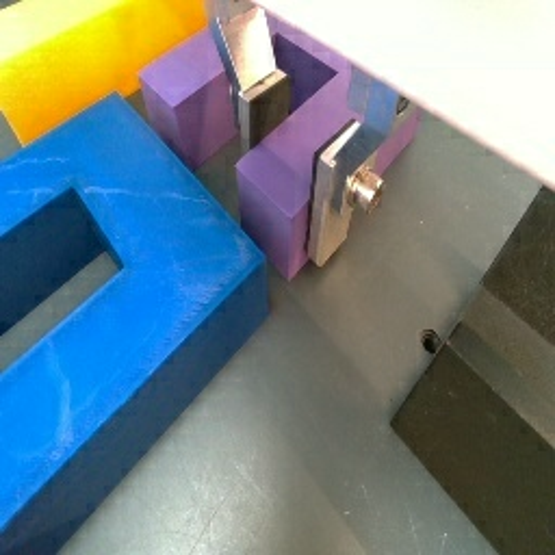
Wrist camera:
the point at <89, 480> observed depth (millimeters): 97
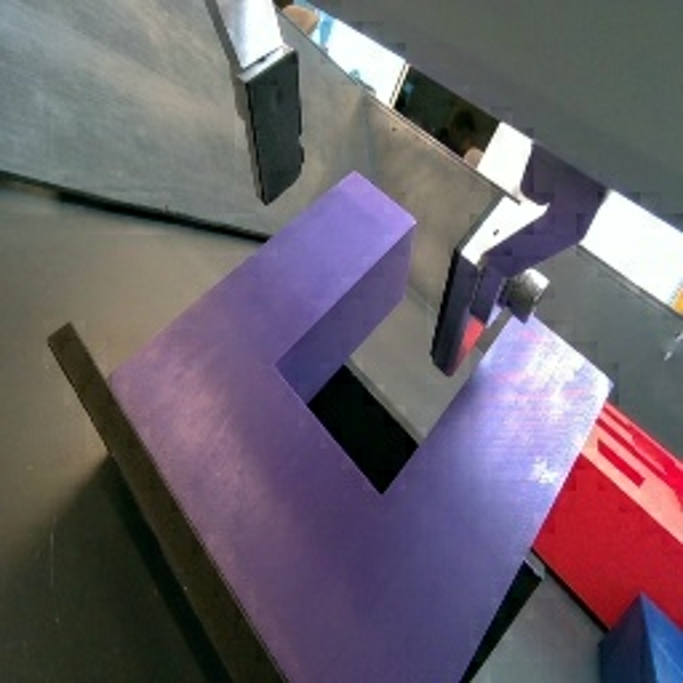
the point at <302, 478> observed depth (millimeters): 100
